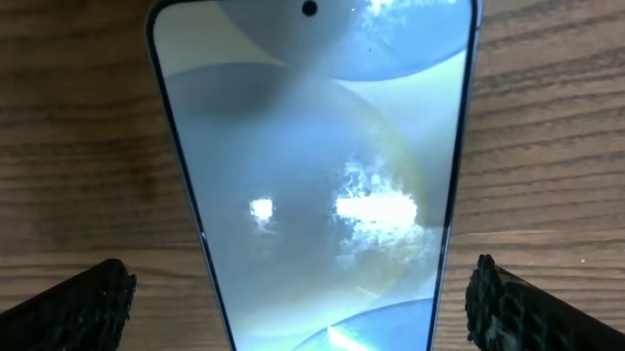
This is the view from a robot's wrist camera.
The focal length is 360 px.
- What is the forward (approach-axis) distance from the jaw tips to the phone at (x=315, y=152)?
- 1.3 cm
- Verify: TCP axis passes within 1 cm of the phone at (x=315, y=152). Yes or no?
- no
